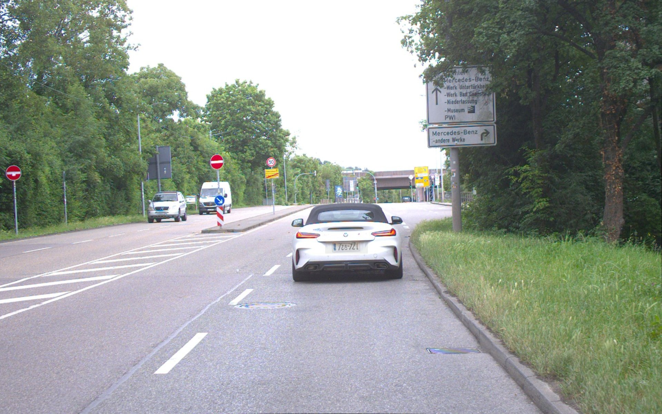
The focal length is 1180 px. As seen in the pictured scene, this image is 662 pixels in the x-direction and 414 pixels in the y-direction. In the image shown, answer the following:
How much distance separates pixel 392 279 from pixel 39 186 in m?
31.9

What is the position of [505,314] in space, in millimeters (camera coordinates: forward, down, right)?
(11850, 1116, 1770)

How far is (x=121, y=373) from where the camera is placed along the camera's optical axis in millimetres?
10044

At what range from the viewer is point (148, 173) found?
237 feet

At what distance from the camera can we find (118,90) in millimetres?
68769

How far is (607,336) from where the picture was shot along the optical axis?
976 cm

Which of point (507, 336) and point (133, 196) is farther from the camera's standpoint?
point (133, 196)

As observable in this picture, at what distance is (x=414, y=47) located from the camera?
37.0m

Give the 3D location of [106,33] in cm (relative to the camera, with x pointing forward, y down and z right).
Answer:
(6687, -952, -1260)

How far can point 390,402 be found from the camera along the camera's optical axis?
8.56 m

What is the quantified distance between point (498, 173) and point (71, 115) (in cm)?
3121

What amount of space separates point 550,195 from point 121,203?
41.4 m

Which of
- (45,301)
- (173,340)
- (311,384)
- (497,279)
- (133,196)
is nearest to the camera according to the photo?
(311,384)

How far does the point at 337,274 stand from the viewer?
19.0 m

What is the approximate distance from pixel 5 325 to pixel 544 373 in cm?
761

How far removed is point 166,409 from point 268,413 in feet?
2.53

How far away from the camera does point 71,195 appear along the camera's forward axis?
184ft

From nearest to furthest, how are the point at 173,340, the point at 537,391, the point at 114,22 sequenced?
the point at 537,391
the point at 173,340
the point at 114,22

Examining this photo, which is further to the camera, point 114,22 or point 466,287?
point 114,22

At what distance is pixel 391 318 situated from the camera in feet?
47.7

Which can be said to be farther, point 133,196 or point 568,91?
point 133,196

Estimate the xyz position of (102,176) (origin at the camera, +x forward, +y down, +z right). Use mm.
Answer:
(62963, -1380, -12047)

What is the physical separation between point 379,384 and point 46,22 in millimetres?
50426
